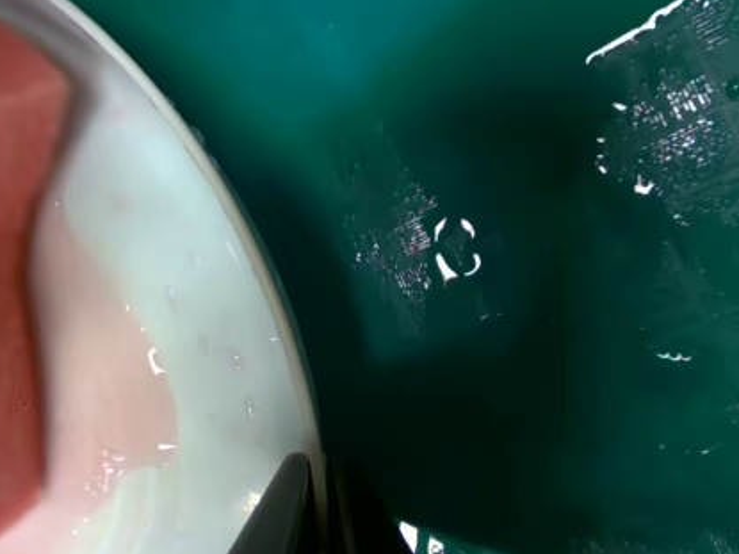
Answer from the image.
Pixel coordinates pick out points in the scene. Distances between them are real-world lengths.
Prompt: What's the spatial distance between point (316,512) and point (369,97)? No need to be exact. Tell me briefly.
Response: Just about 6 centimeters.

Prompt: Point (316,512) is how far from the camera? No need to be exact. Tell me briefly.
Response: About 9 centimeters.

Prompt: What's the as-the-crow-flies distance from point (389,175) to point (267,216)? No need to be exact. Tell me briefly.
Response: I'd say 2 centimeters.

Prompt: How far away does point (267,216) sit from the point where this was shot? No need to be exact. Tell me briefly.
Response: Maybe 10 centimeters.

